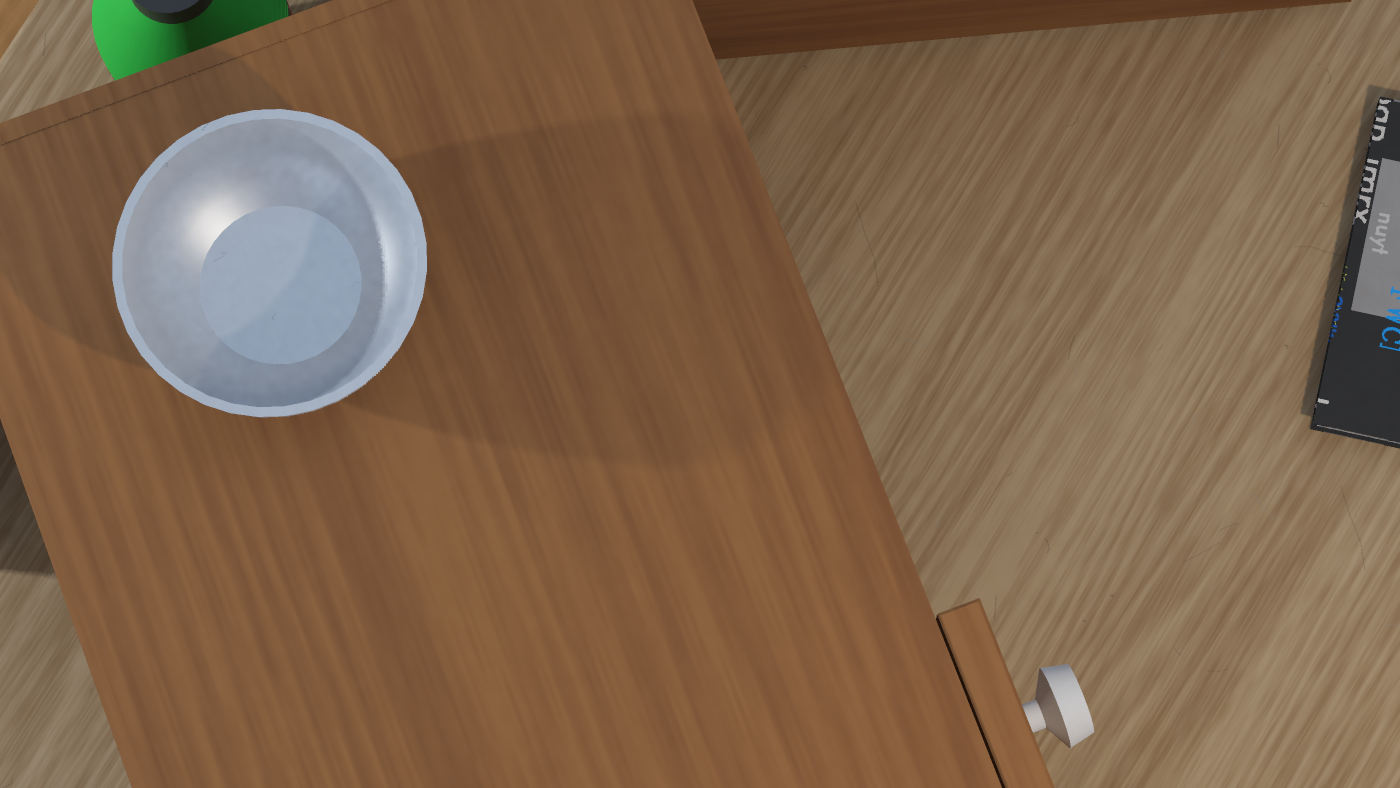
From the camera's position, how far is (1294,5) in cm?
172.1

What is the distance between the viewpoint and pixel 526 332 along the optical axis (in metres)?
1.495

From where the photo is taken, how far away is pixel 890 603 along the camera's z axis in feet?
4.844

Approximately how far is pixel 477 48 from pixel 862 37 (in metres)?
0.236

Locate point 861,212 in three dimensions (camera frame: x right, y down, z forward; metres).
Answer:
(0.057, -0.064, 1.715)

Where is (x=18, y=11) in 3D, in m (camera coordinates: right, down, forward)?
(-0.361, -0.203, 2.558)

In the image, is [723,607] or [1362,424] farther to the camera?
[1362,424]

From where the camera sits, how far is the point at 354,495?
148.6cm

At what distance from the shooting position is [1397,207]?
1.700m

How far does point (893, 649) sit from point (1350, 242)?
1.018 ft

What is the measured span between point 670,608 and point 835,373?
8.9 centimetres

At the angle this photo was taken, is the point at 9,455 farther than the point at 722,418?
Yes

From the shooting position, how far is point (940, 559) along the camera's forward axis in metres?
1.690

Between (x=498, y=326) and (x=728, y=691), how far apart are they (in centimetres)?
13.4

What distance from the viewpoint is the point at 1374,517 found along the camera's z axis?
1.689m

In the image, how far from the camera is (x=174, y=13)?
5.092ft
